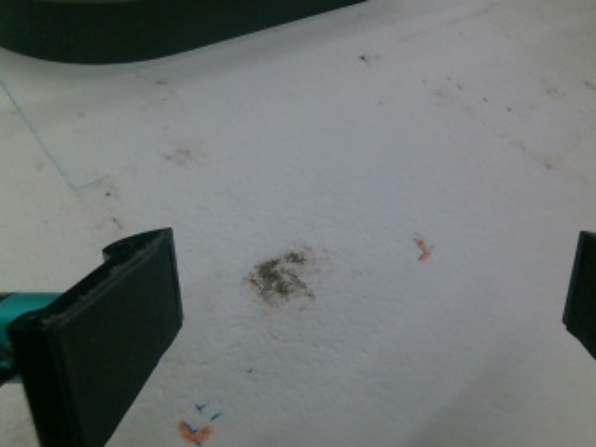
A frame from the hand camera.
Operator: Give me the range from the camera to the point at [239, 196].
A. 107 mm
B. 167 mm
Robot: B
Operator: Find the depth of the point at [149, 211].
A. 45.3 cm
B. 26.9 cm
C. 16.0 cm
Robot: C
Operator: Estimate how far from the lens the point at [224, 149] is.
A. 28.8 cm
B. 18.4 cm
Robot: B
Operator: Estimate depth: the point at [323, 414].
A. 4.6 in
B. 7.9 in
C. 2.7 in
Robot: A
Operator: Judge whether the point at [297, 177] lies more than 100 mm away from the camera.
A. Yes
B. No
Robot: A
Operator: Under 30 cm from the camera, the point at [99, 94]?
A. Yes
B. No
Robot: A
